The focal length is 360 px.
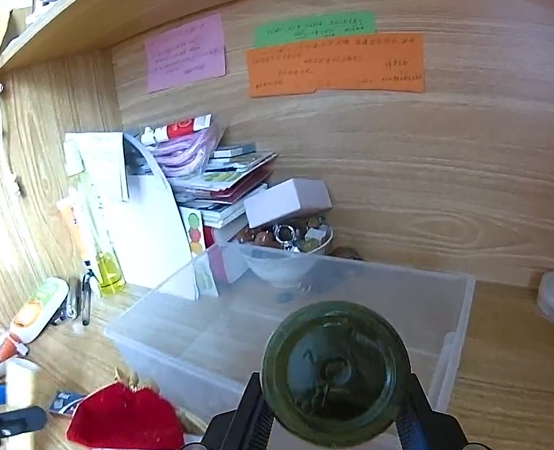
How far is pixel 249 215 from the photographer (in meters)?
0.411

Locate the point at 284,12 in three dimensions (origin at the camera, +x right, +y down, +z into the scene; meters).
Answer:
(0.000, -0.247, 0.369)

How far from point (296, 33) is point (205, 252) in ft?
0.857

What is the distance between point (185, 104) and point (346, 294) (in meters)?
0.350

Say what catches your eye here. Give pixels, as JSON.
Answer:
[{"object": "clear plastic bin", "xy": [233, 336]}, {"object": "dark green glass jar", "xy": [335, 375]}]

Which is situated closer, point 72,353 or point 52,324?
point 72,353

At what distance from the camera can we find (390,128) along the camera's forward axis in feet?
1.204

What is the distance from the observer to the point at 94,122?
518mm

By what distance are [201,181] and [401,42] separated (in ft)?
0.827

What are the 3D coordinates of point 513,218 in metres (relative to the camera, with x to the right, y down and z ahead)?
(0.245, -0.017, 0.327)

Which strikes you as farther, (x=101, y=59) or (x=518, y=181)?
(x=101, y=59)

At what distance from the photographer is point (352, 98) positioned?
0.376 metres

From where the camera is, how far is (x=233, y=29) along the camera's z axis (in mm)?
409

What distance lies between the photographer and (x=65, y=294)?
1.477 feet

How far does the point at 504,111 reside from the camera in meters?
0.296

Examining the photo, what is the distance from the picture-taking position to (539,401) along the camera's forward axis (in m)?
0.205

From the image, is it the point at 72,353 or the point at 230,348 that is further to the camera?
the point at 72,353

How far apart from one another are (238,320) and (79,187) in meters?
0.268
